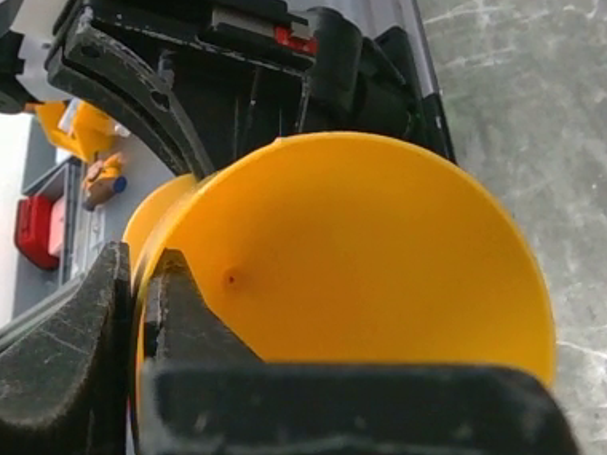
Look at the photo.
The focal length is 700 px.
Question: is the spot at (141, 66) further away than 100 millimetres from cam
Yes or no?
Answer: Yes.

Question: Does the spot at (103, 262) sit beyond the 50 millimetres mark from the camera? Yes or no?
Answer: Yes.

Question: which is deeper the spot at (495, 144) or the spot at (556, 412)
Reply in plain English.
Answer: The spot at (495, 144), it's more distant.

